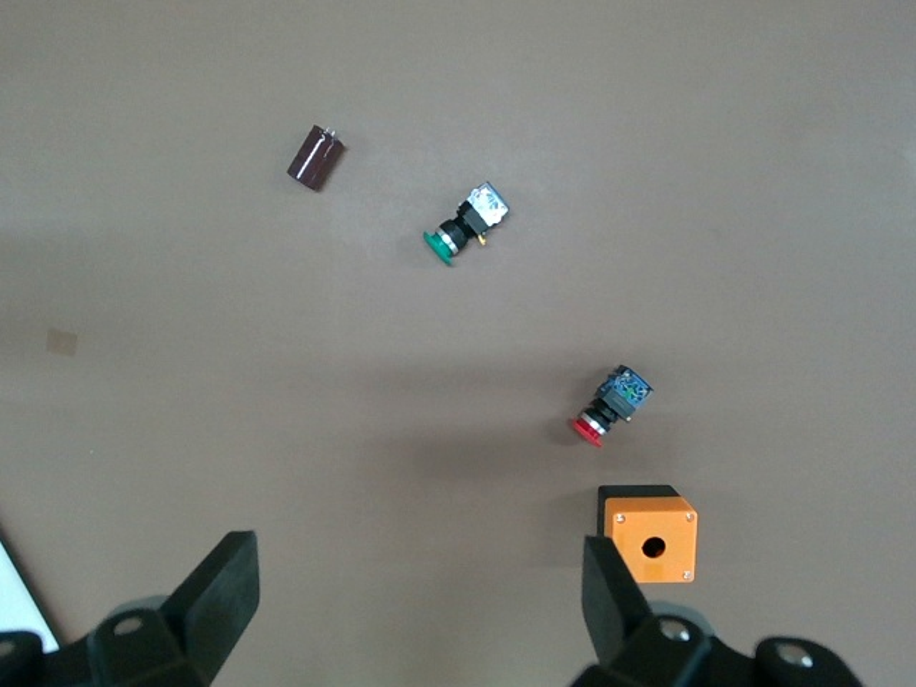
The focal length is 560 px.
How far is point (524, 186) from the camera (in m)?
0.522
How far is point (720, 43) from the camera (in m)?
0.500
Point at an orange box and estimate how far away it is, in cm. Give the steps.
Pixel: (650, 521)
Edge pixels: (598, 533), (696, 533)
Size in pixels = 696 − 598 = 98 px
Actual size ≈ 8.7 cm
Distance = focal length × actual size ÷ size in pixels = 560 × 8.7 ÷ 98 = 49.7 cm
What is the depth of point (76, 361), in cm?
55.6
